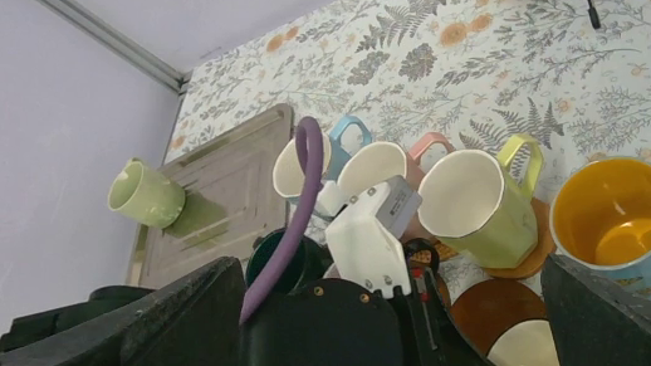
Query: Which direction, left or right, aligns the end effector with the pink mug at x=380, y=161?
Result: Left.
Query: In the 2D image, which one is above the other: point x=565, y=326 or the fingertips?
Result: The fingertips.
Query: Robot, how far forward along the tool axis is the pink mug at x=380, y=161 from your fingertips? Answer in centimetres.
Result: Around 29.0 centimetres.
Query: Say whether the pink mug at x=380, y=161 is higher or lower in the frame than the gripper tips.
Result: Higher.
